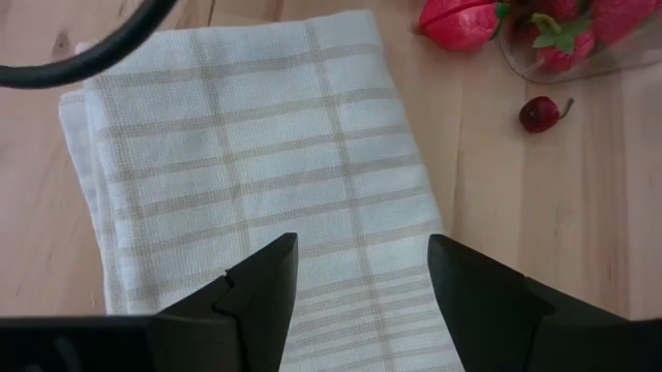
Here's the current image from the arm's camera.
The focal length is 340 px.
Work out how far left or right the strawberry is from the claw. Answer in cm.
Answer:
Probably 6.7 cm right.
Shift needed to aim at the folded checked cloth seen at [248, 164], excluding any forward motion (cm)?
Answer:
You'd go 5.6 cm left and 0.6 cm up.
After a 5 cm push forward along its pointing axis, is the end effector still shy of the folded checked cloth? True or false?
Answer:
true
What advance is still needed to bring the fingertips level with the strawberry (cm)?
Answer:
It's 12.9 cm.
